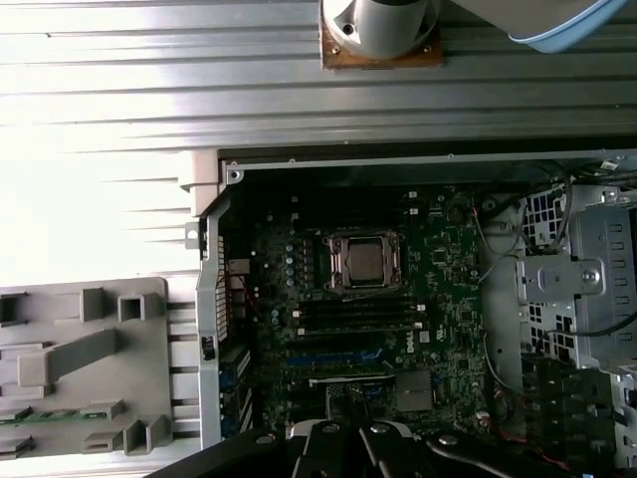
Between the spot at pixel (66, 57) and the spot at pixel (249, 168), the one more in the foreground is the spot at pixel (249, 168).
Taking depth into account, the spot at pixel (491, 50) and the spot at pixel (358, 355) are 0.442 metres apart.
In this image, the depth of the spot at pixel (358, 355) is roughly 0.474 metres.
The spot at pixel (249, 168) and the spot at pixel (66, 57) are 0.371 metres apart.
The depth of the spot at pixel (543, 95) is 0.527 metres.
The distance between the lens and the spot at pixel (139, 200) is 0.502 metres.
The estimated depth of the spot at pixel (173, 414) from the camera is 0.486 metres.
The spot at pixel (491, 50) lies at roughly 0.530 metres from the camera.
